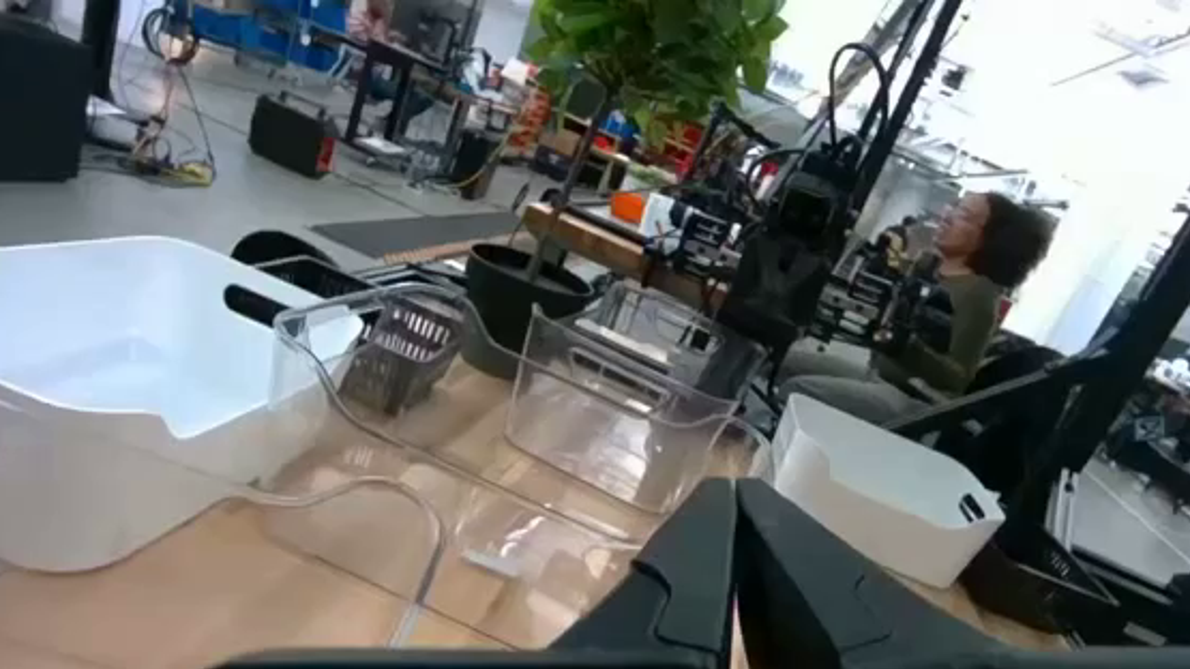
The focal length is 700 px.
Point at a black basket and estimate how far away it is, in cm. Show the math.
Pixel: (1025, 580)
Edges: (986, 544), (1088, 637)
Apparent span = √((1088 - 986)² + (637 - 544)²) = 138 px
Real span ≈ 12.6 cm
Distance from the camera = focal length · real span / apparent span = 700 · 12.6 / 138 = 63.9 cm
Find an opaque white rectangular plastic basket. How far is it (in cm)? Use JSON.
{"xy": [129, 363], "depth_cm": 38.6}
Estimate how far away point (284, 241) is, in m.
0.615
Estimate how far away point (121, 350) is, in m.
0.381
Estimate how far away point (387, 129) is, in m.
5.042
